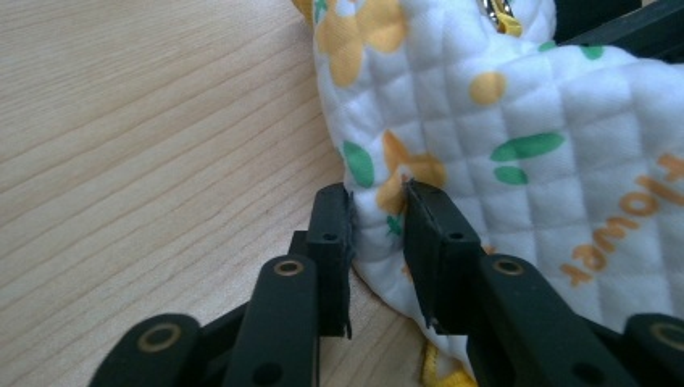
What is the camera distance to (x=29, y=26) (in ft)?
0.440

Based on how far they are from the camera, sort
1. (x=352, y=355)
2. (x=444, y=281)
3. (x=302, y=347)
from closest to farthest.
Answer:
(x=302, y=347) < (x=444, y=281) < (x=352, y=355)

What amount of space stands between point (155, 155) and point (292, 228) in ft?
0.174

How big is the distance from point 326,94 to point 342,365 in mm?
75

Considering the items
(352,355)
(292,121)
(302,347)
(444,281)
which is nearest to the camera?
(302,347)

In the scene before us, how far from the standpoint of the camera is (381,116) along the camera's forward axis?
0.101 meters

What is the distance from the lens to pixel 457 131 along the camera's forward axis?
9.3 cm

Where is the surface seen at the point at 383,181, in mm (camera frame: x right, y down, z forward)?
(11, -3, 90)

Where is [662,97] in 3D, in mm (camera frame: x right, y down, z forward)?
(66, -19, 71)

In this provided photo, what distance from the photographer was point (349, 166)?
3.57 inches

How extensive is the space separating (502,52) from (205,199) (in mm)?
95

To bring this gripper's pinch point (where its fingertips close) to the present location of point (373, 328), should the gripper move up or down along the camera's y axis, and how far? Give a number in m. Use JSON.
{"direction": "down", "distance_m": 0.033}

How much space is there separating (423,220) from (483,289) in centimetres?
2.0

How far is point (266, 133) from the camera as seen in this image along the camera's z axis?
0.416 feet

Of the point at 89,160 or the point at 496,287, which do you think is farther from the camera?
the point at 89,160

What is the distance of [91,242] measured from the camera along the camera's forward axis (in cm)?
10.3

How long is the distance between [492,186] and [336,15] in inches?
2.51

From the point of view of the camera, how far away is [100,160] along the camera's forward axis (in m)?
0.114

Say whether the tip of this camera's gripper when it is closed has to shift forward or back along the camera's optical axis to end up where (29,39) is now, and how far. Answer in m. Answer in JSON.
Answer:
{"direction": "forward", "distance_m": 0.019}

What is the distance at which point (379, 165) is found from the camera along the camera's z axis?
0.090 m

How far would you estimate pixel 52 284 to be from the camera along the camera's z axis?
96mm

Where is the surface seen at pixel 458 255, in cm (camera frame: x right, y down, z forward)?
(2.4, 1.3, 7.0)

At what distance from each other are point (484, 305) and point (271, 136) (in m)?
0.091

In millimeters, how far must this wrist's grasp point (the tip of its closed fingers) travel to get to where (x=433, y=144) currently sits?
29

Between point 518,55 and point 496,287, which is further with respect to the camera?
point 518,55

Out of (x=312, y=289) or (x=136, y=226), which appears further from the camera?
(x=136, y=226)

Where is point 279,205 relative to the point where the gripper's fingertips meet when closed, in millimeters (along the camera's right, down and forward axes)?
(-31, -2, 3)
